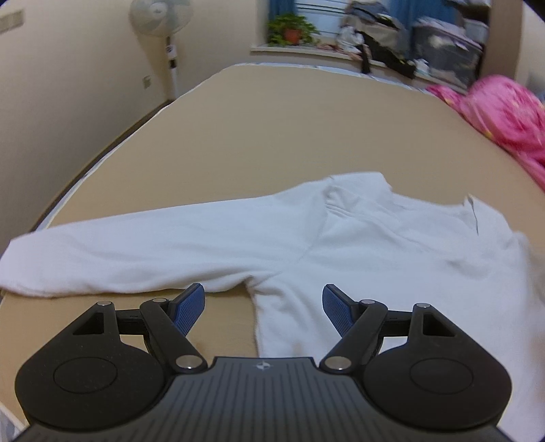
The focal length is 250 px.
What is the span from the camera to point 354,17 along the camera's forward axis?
1459mm

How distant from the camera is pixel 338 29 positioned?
1.738m

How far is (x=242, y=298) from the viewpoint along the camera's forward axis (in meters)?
0.231

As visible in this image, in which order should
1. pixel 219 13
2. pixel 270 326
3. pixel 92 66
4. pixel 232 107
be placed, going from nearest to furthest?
pixel 270 326, pixel 232 107, pixel 92 66, pixel 219 13

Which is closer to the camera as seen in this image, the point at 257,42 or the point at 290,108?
the point at 290,108

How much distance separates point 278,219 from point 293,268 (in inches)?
2.93

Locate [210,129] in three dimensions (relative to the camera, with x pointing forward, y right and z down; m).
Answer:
(0.510, -0.118, -0.210)

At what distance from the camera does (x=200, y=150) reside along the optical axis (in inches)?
17.15

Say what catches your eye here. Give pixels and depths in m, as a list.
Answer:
- bed (272, 129): 0.509 m

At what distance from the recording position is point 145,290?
228mm

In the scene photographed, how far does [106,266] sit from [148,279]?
0.201 ft

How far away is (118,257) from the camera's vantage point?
0.253 metres

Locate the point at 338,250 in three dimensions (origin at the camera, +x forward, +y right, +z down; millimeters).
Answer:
(269, 79, 25)

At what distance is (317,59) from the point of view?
1606mm

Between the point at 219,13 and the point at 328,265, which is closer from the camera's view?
the point at 328,265

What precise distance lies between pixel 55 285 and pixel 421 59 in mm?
2503

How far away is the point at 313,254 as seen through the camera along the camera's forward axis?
0.870ft

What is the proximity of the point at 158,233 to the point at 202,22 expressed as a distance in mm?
1958
